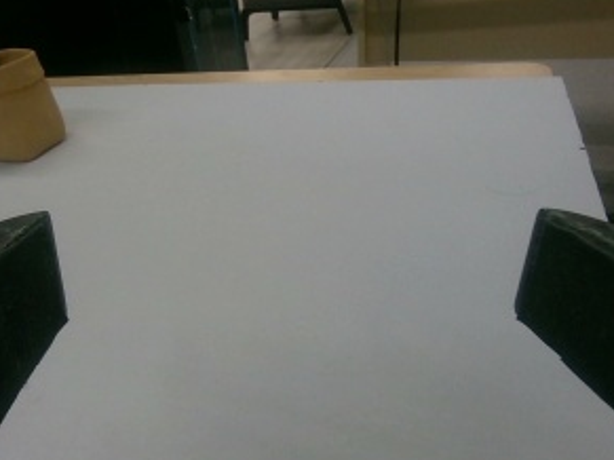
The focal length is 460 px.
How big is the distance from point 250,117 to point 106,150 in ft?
0.409

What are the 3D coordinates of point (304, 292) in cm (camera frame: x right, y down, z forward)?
(-0.2, 2.9, 21.5)

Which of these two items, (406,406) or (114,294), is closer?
(406,406)

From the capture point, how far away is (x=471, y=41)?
1.491m

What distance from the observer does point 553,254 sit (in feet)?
0.280

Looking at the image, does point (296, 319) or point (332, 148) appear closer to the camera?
point (296, 319)

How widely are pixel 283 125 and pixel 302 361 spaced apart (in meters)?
0.230

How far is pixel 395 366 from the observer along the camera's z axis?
0.179 metres

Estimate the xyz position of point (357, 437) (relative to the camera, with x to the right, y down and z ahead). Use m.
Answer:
(0.017, 0.070, 0.156)

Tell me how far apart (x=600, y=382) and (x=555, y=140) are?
26.2 centimetres

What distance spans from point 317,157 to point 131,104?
248 mm

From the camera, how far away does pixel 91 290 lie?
0.751ft

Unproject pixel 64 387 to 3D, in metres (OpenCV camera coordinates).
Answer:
(-0.102, 0.066, 0.181)

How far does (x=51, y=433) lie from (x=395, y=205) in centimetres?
19.8

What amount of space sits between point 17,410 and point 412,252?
0.618 ft

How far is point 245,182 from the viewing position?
301 millimetres

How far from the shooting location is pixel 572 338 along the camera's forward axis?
83 millimetres

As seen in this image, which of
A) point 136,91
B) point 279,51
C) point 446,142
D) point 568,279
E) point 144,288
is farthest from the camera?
point 279,51

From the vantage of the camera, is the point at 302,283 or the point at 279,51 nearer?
the point at 302,283

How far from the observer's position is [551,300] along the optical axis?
3.40 inches

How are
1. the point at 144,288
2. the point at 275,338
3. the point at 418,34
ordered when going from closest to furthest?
the point at 275,338 < the point at 144,288 < the point at 418,34

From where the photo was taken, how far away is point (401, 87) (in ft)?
1.329

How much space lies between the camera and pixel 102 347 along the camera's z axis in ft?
0.646
